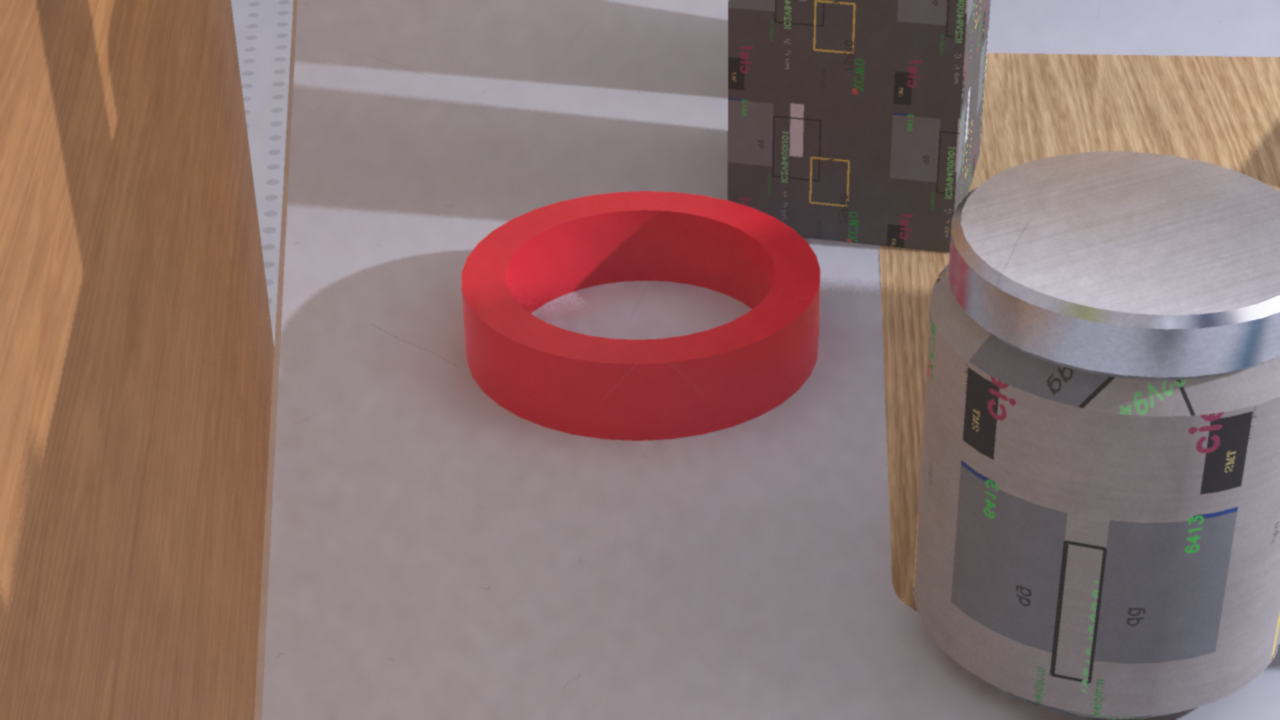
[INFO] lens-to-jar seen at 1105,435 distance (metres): 0.42
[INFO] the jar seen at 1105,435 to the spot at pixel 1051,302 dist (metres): 0.03
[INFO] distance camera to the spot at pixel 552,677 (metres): 0.48
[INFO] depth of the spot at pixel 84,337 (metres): 0.71
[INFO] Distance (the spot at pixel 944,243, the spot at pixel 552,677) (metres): 0.23
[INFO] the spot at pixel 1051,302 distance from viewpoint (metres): 0.42
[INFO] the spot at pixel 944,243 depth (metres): 0.65
